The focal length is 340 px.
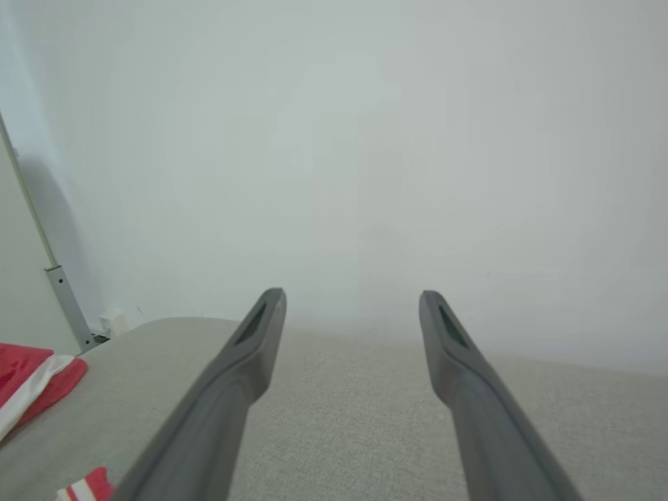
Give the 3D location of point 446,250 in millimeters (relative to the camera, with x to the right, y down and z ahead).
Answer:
(200, 1, 600)

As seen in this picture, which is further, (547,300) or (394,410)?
(547,300)

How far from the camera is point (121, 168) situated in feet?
2.972

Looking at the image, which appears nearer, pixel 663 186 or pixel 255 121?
pixel 663 186

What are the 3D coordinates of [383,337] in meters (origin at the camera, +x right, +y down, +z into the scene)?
(0.107, 0.187, 0.733)

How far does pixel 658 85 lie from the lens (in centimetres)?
39.0

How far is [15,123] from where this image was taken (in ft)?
3.402

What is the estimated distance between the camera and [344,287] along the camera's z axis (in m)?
0.732

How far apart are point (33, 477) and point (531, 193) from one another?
67.6cm

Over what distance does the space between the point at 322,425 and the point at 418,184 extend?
41.2 cm

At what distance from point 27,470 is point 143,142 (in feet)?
2.341

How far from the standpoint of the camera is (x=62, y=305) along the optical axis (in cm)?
99.8

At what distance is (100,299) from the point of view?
1174 millimetres

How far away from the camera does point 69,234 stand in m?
1.129

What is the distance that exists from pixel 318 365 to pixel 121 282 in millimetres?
951

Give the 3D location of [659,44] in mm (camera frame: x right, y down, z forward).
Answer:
(400, -254, 377)

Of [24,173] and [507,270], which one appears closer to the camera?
[507,270]

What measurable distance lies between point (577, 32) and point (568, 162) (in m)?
0.168

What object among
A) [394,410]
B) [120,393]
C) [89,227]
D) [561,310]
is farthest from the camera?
[89,227]

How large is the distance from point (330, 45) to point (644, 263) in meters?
0.597

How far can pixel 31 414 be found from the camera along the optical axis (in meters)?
0.389

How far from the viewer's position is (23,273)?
0.925 meters

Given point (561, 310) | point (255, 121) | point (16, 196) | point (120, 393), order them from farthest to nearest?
point (16, 196) → point (255, 121) → point (561, 310) → point (120, 393)
